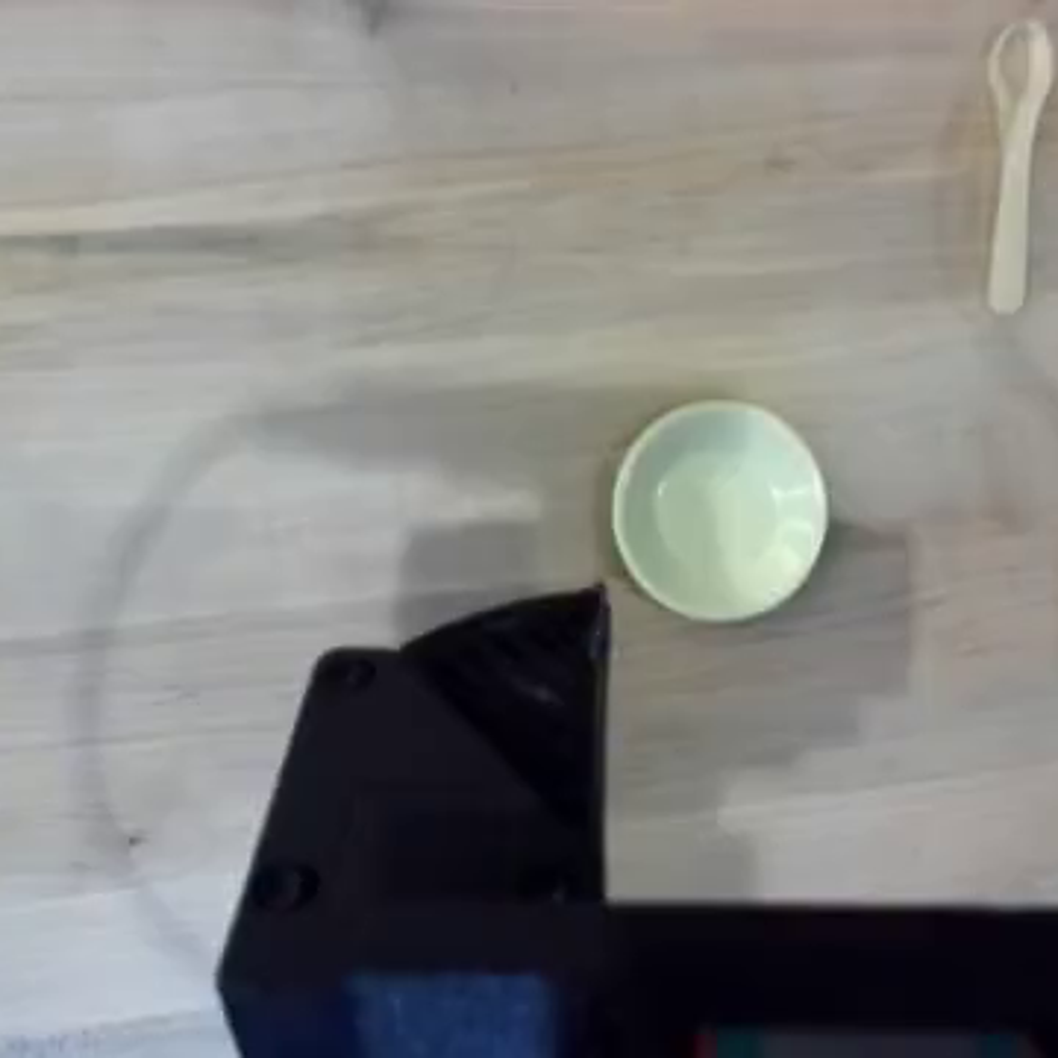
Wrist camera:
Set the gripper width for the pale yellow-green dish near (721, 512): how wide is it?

81 mm

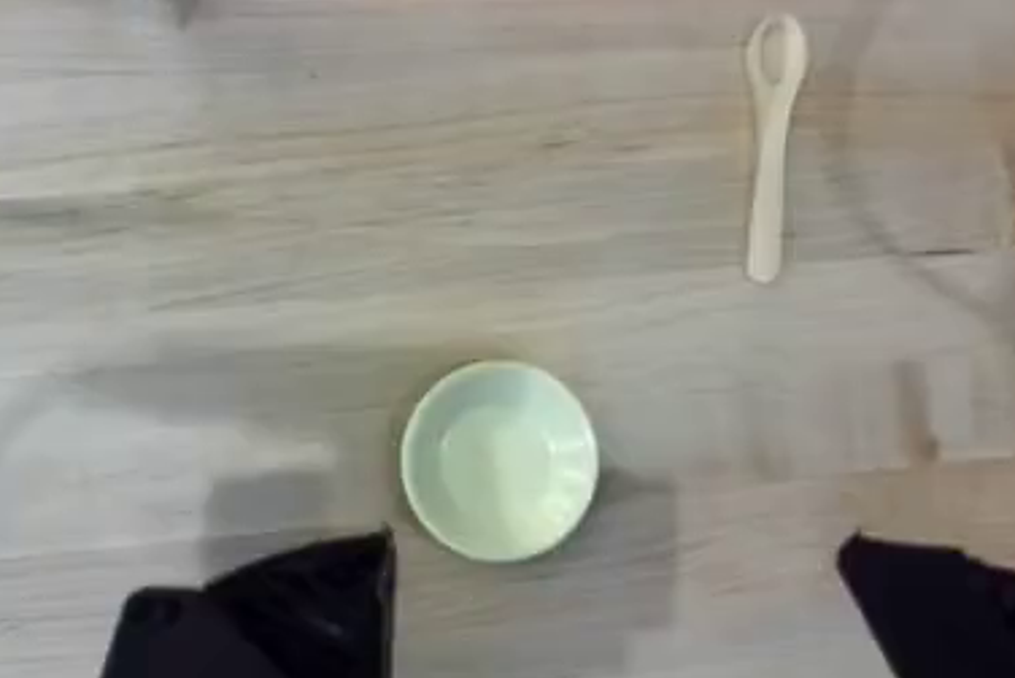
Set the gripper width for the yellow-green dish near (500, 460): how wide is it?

82 mm

